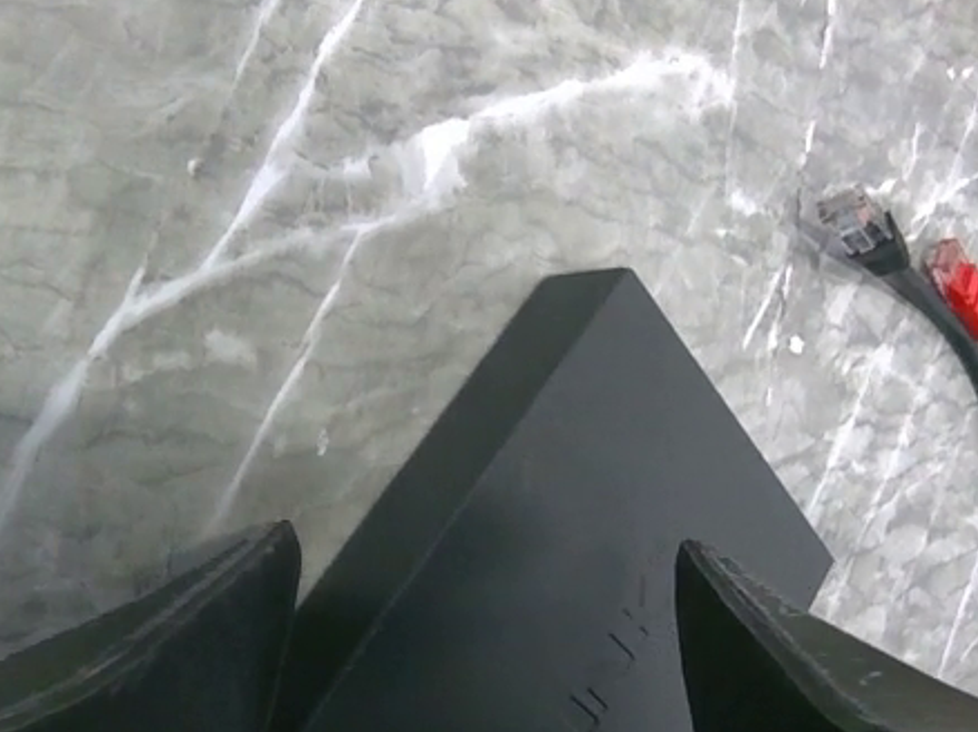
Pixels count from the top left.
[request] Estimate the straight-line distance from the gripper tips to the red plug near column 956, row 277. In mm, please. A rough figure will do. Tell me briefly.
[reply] Roughly 212 mm.
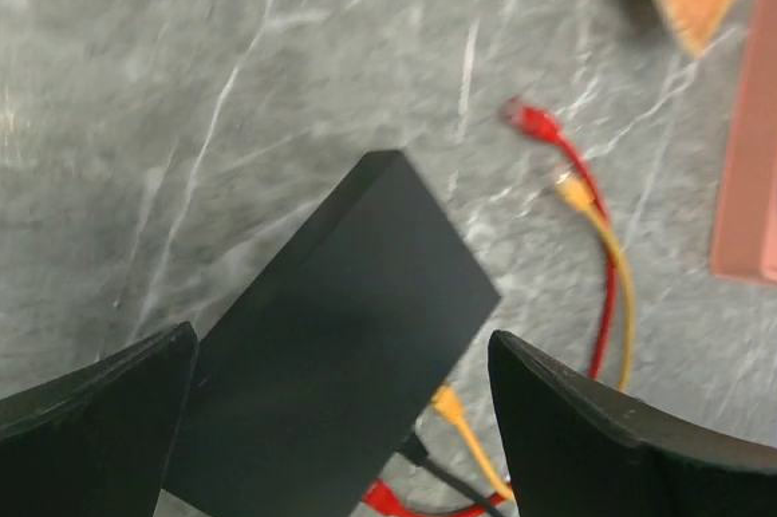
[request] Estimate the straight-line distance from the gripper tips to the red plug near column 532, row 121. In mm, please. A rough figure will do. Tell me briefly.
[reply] Roughly 195 mm.
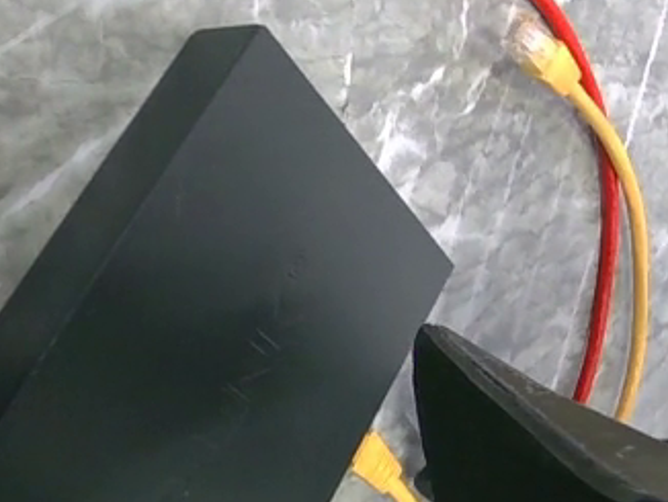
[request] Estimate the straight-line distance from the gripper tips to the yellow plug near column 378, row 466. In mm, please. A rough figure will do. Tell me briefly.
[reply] Roughly 112 mm.
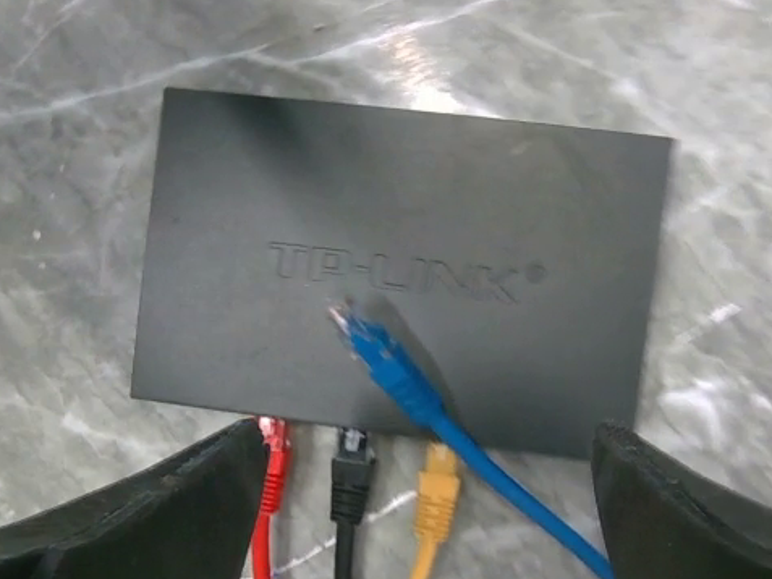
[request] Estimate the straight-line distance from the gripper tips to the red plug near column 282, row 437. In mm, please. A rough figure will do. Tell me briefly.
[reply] Roughly 78 mm.
